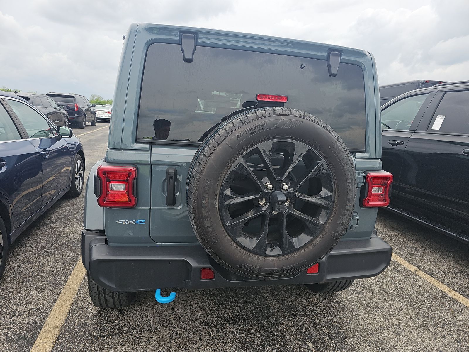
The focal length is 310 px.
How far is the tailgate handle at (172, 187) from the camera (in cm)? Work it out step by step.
Edges: (171, 167), (171, 206)
True size ≈ 20.1 cm
Size in pixels = 206 - 167 = 39 px
Depth = focal length · true size / size in pixels = 310 · 20.1 / 39 = 159.8 cm
